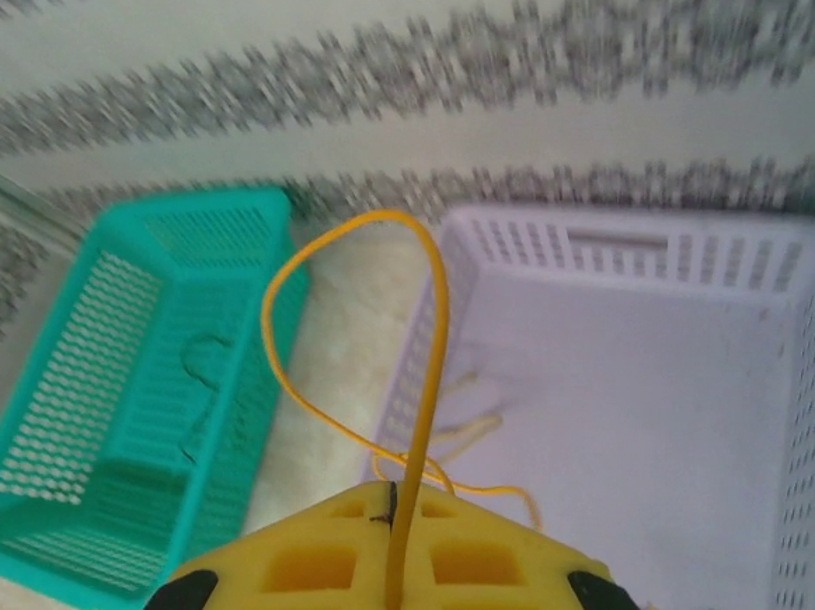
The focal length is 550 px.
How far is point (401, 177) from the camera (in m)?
0.446
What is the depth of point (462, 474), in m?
0.422
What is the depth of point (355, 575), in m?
0.064
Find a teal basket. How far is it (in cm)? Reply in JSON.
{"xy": [118, 471], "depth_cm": 56.1}
